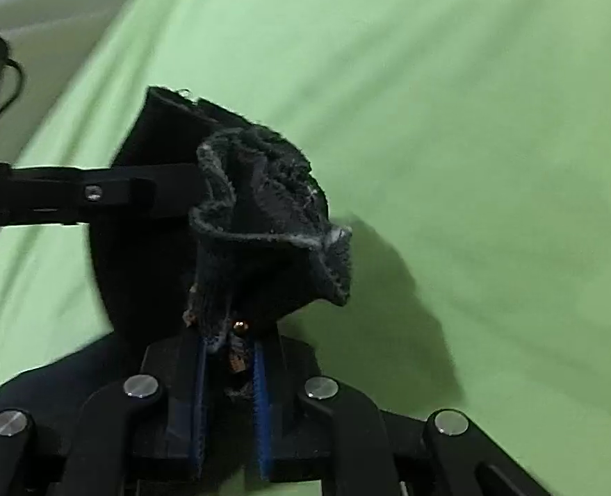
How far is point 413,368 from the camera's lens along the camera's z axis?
176 mm

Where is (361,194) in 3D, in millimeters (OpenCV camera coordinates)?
(28, -26, 214)

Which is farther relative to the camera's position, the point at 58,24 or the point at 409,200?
the point at 58,24

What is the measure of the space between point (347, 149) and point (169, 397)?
0.171 m

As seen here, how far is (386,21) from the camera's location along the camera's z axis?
232mm

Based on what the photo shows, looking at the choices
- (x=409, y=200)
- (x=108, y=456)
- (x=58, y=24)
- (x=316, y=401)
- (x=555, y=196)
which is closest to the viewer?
(x=108, y=456)

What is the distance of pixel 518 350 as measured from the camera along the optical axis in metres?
0.153

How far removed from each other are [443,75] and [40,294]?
43.7 centimetres

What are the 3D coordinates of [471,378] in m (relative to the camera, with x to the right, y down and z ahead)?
(0.070, 0.054, 0.161)

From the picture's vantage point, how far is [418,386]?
0.173m

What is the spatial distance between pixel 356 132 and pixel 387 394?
133mm

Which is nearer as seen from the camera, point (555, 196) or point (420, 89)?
point (555, 196)

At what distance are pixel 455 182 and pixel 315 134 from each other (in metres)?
0.089

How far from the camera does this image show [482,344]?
0.535ft

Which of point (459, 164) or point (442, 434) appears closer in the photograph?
point (442, 434)

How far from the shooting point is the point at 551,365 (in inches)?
5.63

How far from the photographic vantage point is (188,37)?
0.367 metres

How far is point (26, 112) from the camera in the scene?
52.3cm

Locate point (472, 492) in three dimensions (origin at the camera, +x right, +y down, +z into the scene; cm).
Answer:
(3.0, 4.2, 6.0)

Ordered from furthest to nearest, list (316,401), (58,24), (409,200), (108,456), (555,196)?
(58,24), (409,200), (555,196), (316,401), (108,456)

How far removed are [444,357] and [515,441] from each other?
0.049 m

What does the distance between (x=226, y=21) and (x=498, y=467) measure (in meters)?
0.378

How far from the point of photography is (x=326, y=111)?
0.238m
